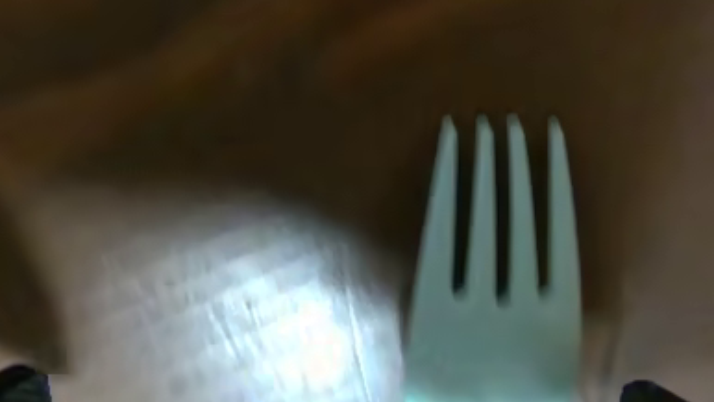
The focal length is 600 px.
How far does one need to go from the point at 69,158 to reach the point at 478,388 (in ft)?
0.239

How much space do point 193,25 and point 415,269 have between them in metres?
0.050

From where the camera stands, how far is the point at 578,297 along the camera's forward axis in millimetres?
95

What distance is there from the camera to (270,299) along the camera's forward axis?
9.8 centimetres

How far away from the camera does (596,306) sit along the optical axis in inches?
3.96

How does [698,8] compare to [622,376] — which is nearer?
[698,8]

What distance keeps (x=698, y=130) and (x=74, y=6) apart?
0.299ft

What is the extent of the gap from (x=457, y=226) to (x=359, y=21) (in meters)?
0.034

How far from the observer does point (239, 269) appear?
9.6cm

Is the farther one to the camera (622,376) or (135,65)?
(622,376)

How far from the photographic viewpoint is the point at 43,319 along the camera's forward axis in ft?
0.322

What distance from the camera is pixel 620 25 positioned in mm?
84

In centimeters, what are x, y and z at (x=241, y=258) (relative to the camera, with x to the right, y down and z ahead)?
(-1.9, 0.9, 9.5)

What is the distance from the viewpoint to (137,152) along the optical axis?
0.088 meters

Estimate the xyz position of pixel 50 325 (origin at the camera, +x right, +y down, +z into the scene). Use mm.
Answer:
(-52, 21, 99)

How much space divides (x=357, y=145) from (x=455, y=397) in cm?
4.3

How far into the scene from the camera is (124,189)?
90 mm

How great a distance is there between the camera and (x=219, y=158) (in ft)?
0.293

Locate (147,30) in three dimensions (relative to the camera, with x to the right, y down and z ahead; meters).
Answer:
(-0.029, -0.024, 0.082)
